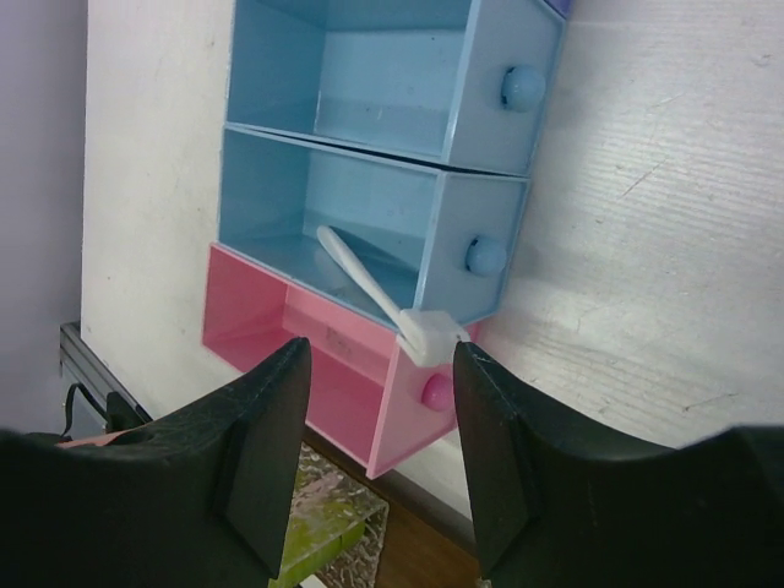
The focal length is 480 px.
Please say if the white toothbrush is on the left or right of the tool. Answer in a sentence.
Measured against the claw, the white toothbrush lies right.
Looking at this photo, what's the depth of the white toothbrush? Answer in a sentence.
The white toothbrush lies at roughly 7in from the camera.
